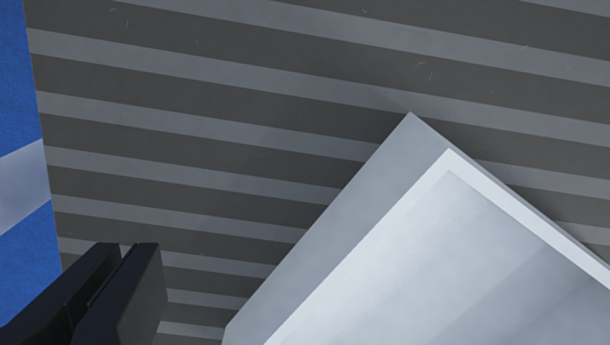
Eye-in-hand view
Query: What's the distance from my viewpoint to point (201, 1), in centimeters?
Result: About 18.7 centimeters.
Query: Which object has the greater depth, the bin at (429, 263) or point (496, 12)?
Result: The bin at (429, 263) is the more distant one.
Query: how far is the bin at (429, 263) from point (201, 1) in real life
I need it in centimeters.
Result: That's roughly 22.1 centimeters.
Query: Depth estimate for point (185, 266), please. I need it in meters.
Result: 0.258 meters, roughly.
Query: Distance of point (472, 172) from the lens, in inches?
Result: Approximately 6.2 inches.
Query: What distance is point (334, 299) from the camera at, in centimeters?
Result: Roughly 26.7 centimeters.
